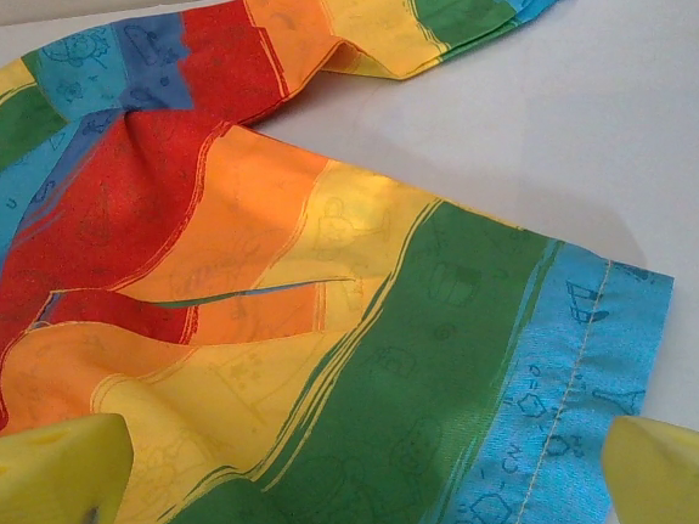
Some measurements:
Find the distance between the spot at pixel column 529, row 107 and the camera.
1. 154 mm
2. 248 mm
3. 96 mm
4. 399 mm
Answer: 2
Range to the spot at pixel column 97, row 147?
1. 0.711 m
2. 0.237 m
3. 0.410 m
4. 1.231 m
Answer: 2
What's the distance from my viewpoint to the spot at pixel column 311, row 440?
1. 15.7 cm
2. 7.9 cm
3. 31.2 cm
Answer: 1
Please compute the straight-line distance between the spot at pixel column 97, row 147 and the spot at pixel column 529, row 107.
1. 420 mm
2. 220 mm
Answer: 2
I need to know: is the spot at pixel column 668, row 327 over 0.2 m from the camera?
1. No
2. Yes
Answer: 1
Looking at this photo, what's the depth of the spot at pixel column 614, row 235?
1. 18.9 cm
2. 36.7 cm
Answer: 1
